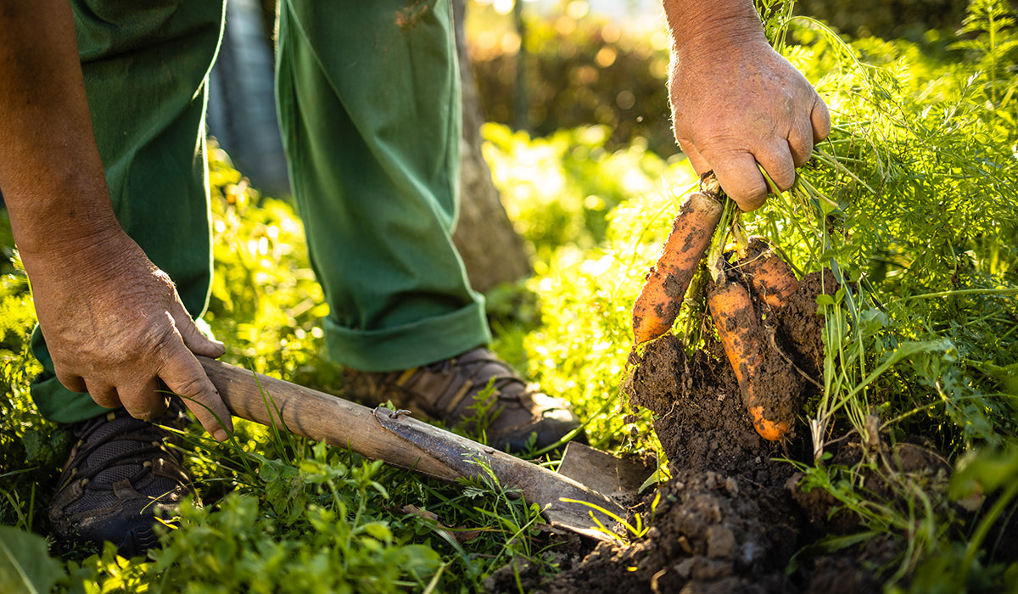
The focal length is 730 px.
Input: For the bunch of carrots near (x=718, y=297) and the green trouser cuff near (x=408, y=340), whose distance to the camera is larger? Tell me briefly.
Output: The green trouser cuff is further.
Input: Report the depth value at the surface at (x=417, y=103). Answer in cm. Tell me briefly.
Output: The camera is 70.7 cm from the surface at (x=417, y=103).
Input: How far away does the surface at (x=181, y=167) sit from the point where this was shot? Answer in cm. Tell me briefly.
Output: It's roughly 60.9 cm from the lens.
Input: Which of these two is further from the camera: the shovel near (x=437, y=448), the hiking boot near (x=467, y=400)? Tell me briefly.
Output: The hiking boot is more distant.
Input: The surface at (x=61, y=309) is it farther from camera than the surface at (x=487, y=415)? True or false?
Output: false
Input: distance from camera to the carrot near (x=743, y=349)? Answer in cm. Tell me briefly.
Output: The depth is 48.5 cm.
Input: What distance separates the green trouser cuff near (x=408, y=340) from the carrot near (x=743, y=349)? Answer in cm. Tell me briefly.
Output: The distance is about 32.4 cm.
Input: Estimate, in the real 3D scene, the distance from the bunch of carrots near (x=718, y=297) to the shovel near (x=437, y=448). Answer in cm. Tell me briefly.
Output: They're about 22.2 cm apart.
